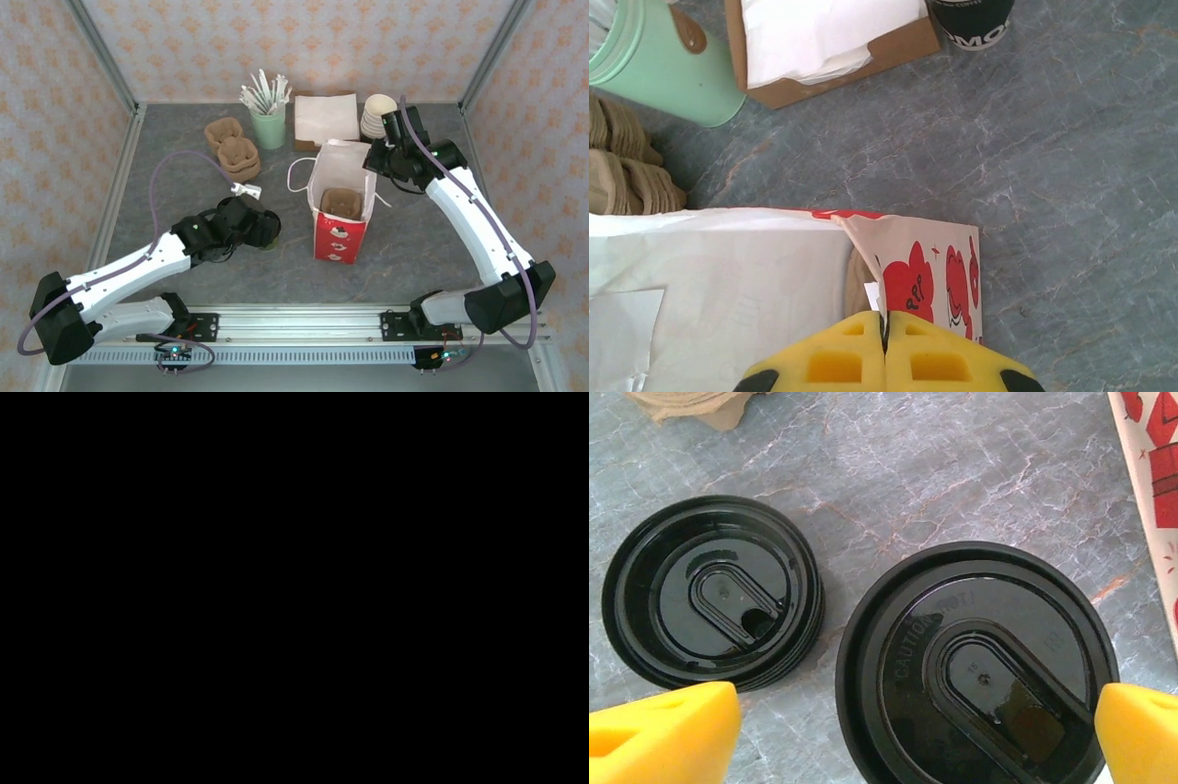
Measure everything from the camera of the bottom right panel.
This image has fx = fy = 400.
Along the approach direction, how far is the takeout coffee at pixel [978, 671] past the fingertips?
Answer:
0.021 metres
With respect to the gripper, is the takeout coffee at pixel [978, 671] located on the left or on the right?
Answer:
right
